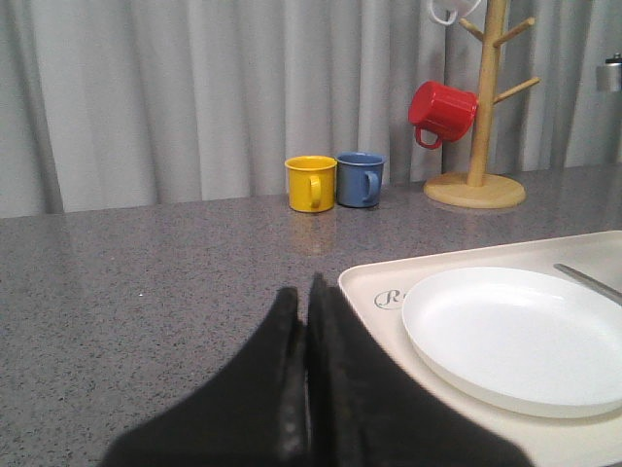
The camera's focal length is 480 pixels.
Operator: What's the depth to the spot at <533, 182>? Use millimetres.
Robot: 815 mm
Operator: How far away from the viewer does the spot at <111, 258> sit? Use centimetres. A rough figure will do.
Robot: 57 cm
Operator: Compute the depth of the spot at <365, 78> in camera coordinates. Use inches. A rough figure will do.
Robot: 30 in
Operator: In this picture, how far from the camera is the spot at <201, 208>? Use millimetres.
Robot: 725 mm
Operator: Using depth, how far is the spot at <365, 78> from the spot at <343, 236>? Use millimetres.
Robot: 282 mm
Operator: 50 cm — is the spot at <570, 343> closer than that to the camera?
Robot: yes
